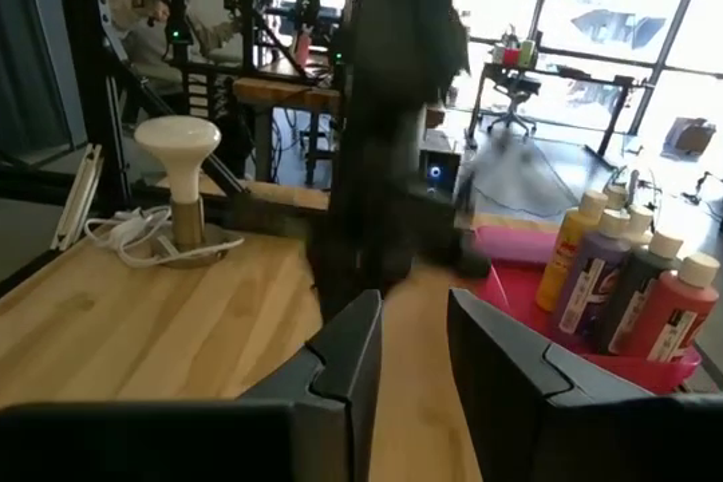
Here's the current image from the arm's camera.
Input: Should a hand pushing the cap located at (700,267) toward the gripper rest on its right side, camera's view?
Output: yes
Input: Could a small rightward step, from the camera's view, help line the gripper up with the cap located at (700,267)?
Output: yes
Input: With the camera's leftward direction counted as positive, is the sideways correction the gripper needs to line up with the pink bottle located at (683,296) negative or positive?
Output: negative
